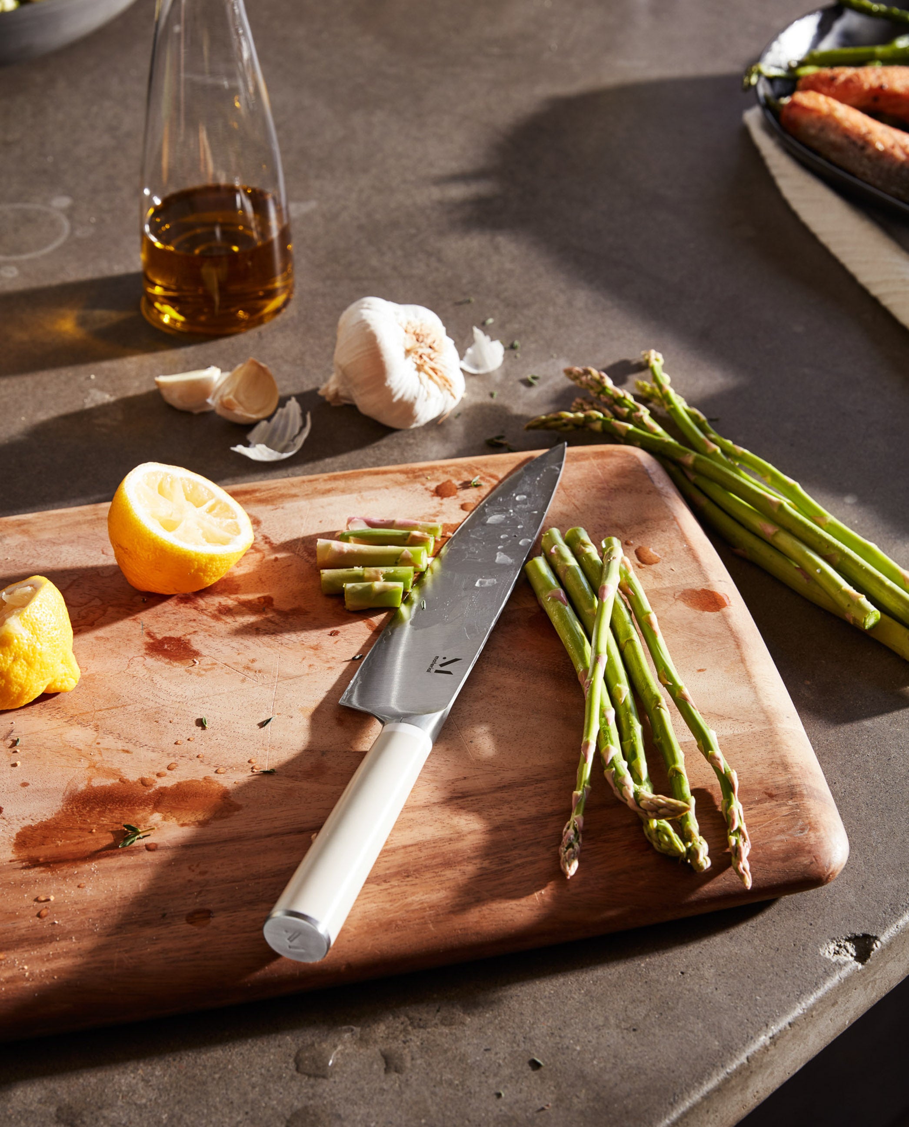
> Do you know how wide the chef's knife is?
43 mm
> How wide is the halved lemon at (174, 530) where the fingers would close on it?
65 mm
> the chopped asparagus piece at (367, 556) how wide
10 mm
